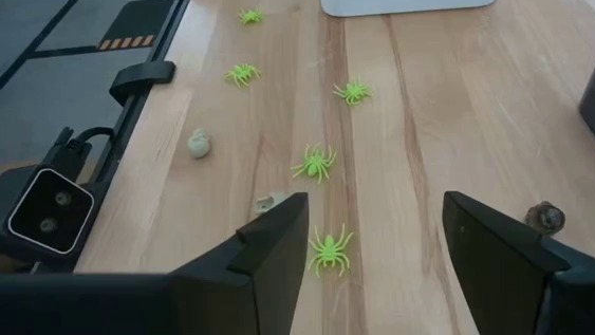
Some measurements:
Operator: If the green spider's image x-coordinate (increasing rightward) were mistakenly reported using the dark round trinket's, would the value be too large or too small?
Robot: too large
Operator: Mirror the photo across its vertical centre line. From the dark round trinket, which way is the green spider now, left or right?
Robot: right
